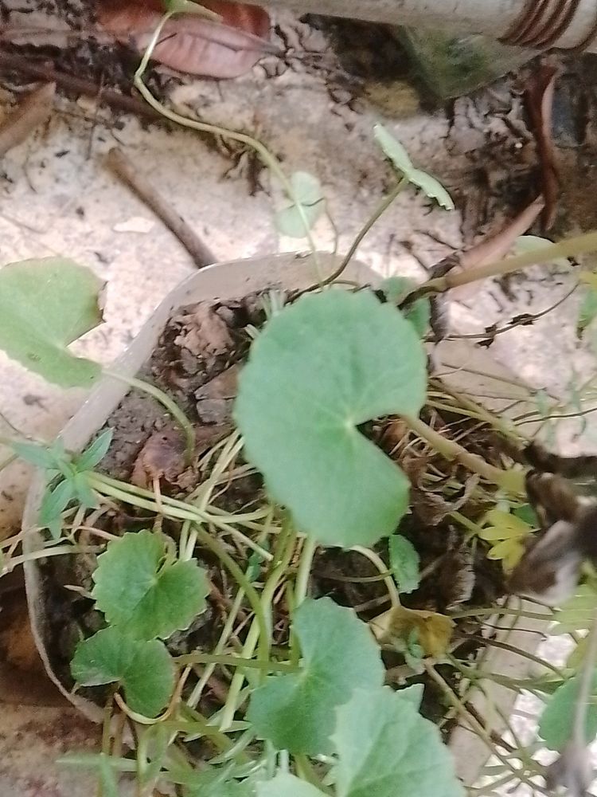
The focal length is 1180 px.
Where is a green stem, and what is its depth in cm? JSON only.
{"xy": [219, 131], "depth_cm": 38.0}
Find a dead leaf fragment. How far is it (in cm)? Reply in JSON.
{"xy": [544, 137], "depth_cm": 44.5}
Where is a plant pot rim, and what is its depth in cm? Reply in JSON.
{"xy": [118, 388], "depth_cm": 35.2}
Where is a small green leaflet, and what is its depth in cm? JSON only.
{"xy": [327, 411], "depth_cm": 26.2}
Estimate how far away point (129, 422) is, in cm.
36.0
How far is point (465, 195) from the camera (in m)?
0.441
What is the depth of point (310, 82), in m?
0.435
